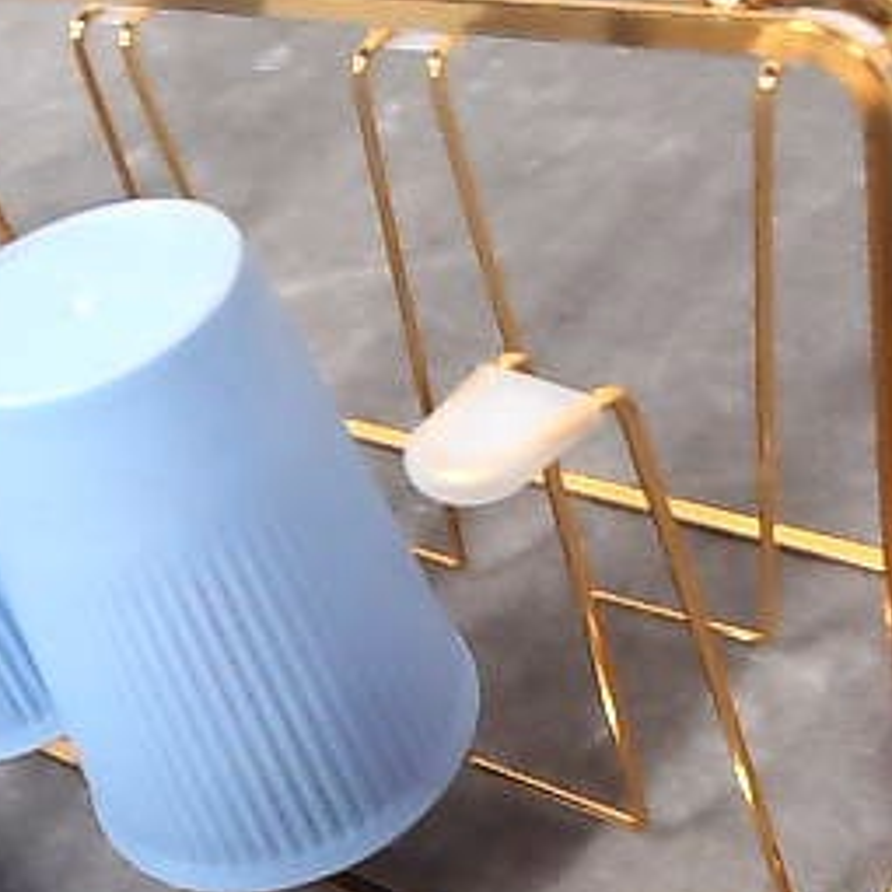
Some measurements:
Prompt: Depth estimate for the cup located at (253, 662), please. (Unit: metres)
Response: 0.267 m

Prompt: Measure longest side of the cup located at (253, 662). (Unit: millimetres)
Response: 126 mm

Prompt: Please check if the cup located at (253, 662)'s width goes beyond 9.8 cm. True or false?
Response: False

